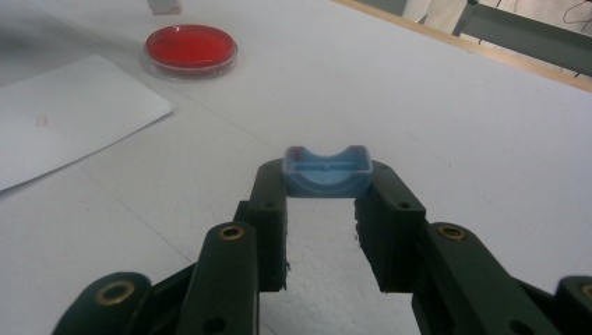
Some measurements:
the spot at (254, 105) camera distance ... 0.24 m
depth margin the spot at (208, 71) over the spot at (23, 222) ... 0.11 m
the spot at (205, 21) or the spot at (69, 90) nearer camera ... the spot at (69, 90)
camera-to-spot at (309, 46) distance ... 0.32 m
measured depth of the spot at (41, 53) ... 0.25 m
